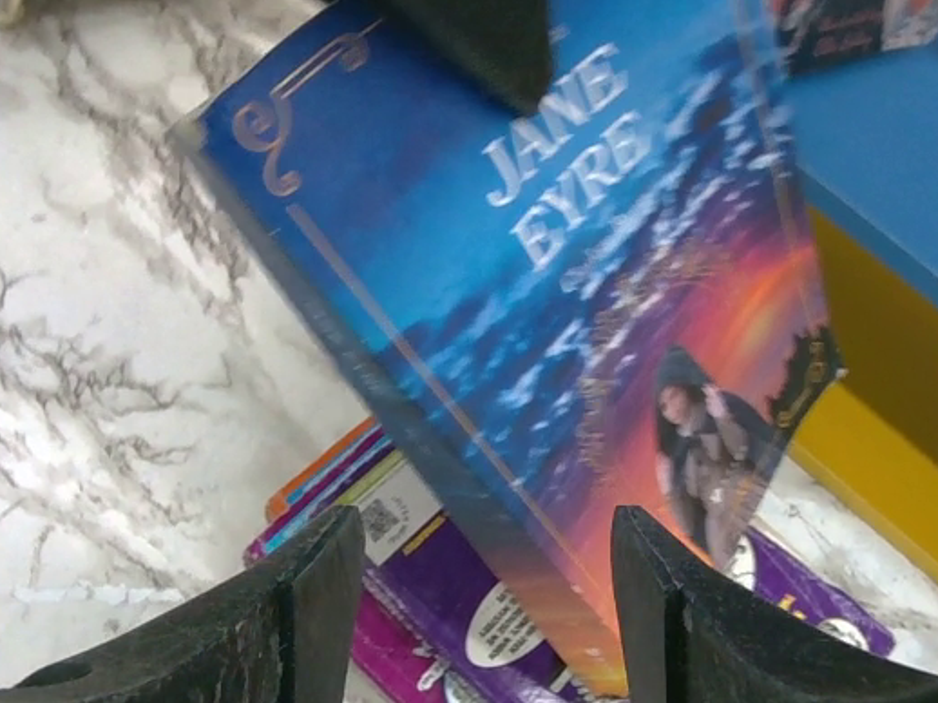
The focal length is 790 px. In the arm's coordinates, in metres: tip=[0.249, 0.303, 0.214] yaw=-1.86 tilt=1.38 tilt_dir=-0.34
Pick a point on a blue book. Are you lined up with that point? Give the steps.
Blue book: pixel (547, 272)
Where the gripper would land if lowered vertically: (382, 675)
Gap right in the image ≈ 0.017 m
Gap up in the image ≈ 0.071 m
Image right, in the arm's axes = (cos(yaw), sin(yaw)) = (cos(-1.86), sin(-1.86)) = (-0.285, -0.958)
Image up, in the arm's axes = (-sin(yaw), cos(yaw)) = (0.958, -0.285)
Move = gap right × image right + gap up × image up = 0.017 × (-0.285, -0.958) + 0.071 × (0.958, -0.285) = (0.063, -0.037) m
Target = tip + move = (0.249, 0.303) + (0.063, -0.037) = (0.312, 0.266) m
Length of the move = √(0.063² + (-0.037)²) = 0.073 m
Lined up (within 0.02 m)? 0.073 ≥ 0.02, so no
